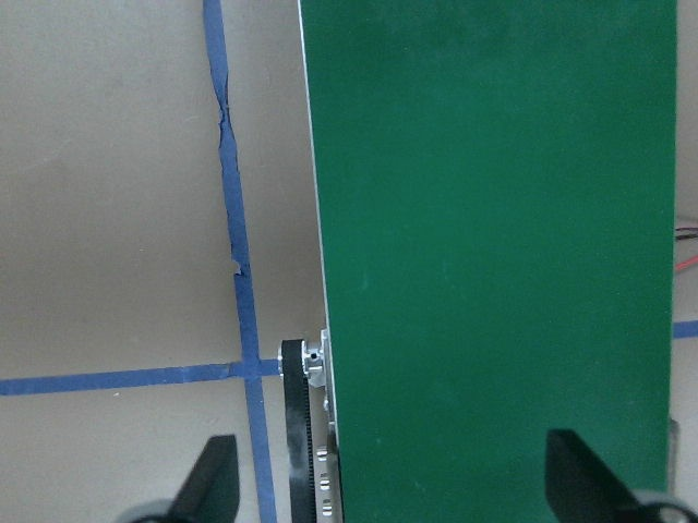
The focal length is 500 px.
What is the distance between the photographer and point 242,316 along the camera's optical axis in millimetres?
291

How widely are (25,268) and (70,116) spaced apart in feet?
0.296

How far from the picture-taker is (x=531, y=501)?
0.764 feet

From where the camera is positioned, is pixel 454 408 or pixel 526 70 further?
pixel 454 408

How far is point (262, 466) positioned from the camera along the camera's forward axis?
0.305 metres

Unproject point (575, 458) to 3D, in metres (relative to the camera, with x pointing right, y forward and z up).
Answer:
(0.056, 0.127, -0.050)

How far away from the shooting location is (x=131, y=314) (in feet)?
0.952

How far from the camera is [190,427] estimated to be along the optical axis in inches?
11.84

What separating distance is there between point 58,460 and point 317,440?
16.8cm

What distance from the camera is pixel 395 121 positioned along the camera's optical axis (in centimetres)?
20.6

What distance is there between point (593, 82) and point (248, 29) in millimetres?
174

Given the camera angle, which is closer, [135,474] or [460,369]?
[460,369]

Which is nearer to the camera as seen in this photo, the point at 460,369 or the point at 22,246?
the point at 460,369

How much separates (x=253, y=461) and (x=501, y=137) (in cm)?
23.2

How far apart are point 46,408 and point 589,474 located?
30.0 cm

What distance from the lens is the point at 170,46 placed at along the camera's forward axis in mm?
269

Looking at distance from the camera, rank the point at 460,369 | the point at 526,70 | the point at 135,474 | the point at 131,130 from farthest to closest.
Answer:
1. the point at 135,474
2. the point at 131,130
3. the point at 460,369
4. the point at 526,70

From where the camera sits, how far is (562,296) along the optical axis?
21.7cm

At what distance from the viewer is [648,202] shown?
0.691ft

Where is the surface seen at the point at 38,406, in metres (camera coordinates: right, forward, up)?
(-0.186, 0.297, -0.087)

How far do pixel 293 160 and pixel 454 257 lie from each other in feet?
0.369

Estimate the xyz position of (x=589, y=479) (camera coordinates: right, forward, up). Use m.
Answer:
(0.055, 0.118, -0.051)

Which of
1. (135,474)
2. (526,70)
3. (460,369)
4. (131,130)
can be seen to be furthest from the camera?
(135,474)
